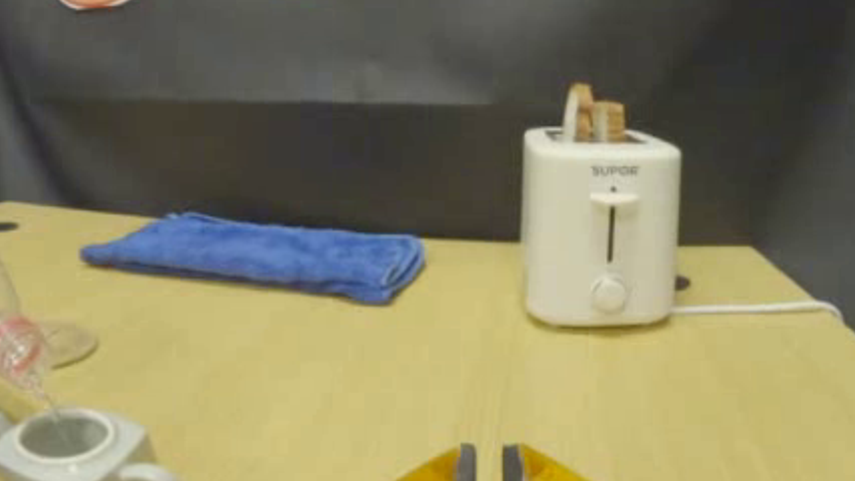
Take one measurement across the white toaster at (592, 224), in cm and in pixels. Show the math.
Real size ~ 12.5 cm
Endpoints: (521, 223), (675, 227)
Size in pixels = sqrt((675 - 521)**2 + (227 - 223)**2) = 154 px
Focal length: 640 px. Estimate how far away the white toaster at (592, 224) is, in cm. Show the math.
Distance from the camera = focal length * real size / size in pixels = 640 * 12.5 / 154 = 51.9 cm
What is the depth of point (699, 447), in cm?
31.1
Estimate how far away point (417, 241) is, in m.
0.729
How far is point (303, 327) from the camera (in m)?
0.497
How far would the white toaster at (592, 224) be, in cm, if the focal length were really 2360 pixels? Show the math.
Distance from the camera = focal length * real size / size in pixels = 2360 * 12.5 / 154 = 191.6 cm
